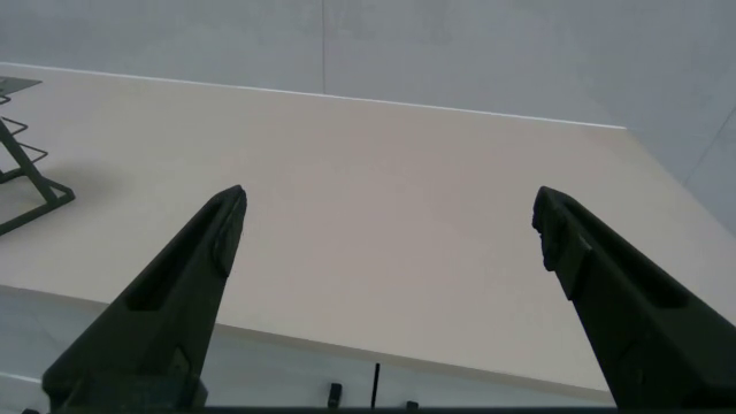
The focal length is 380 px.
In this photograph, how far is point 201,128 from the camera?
1.912 ft

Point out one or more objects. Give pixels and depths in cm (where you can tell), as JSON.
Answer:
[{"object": "rack", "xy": [24, 161]}, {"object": "counter", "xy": [380, 219], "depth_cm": 42.1}]

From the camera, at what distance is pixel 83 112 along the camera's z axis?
62.8 centimetres

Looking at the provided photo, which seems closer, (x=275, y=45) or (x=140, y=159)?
(x=140, y=159)

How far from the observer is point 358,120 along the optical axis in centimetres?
64.8

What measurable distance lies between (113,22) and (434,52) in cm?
69.5

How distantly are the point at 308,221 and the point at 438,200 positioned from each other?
0.160 metres

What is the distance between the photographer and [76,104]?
2.135ft

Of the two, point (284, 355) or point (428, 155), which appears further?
point (428, 155)

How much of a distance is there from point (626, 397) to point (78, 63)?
1147 mm

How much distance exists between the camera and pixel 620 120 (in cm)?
70.5

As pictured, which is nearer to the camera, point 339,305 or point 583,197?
point 339,305

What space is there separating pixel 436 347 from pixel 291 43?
66.9cm

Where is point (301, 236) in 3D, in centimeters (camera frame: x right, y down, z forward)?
(-6.9, 2.9, 39.7)

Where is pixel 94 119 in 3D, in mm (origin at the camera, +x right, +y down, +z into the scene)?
(-449, -148, 609)

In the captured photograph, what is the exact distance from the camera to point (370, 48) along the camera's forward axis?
726 millimetres

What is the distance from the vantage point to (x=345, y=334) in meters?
0.311

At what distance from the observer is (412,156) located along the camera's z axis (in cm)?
54.9
